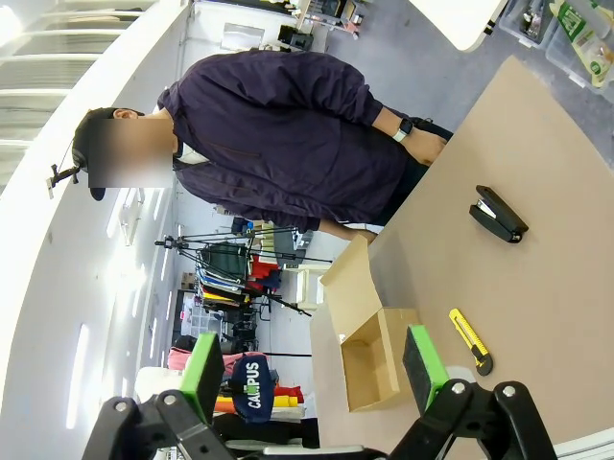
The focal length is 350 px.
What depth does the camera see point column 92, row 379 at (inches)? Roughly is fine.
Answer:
130 inches or so.
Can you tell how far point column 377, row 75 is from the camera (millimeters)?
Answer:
2892 millimeters or so.
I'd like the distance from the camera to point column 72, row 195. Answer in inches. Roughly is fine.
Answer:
Somewhere near 103 inches.
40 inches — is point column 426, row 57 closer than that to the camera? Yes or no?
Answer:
No
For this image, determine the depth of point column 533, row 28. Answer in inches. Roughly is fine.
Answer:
44 inches or so.
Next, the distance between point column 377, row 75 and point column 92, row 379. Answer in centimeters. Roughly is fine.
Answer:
Roughly 448 centimeters in a straight line.
